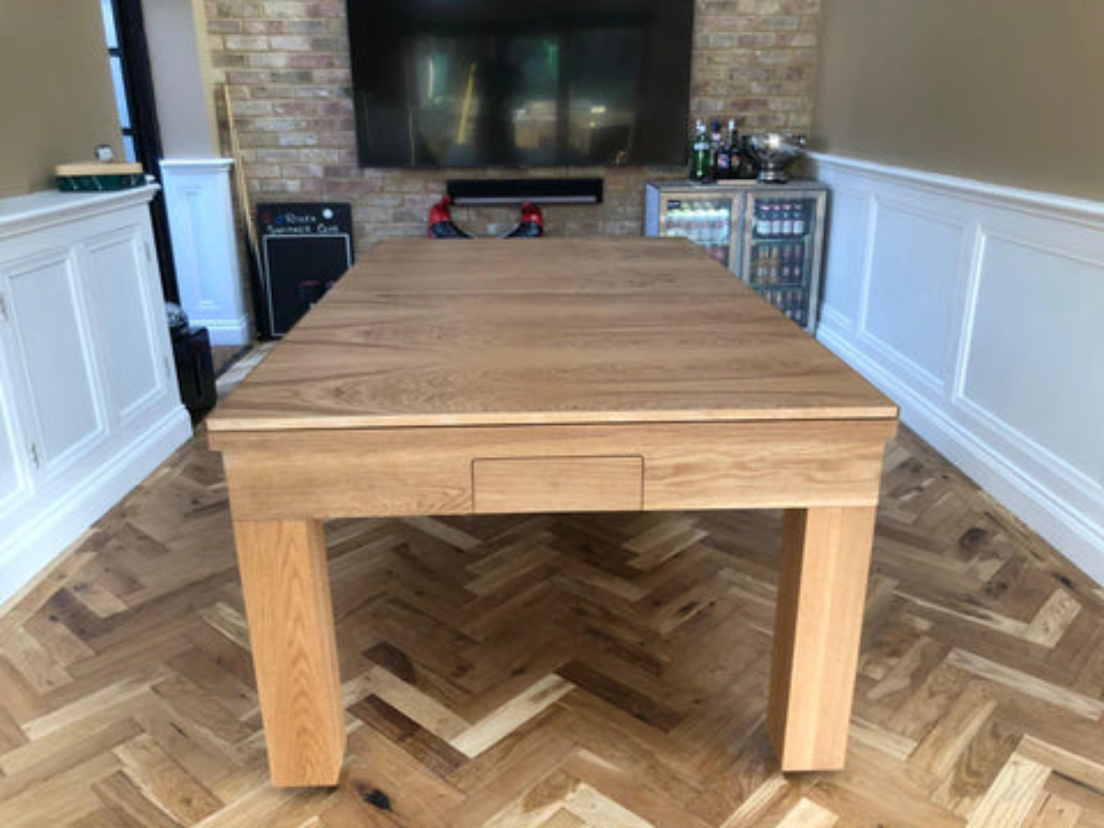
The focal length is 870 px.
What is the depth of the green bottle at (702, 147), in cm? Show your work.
Edges: (704, 120), (701, 183)
Physical size ≈ 32.6 cm
Size in the image = sqrt((704 - 701)^2 + (183 - 120)^2) = 63 px
Depth = focal length * physical size / size in the image = 870 * 32.6 / 63 = 450.2 cm
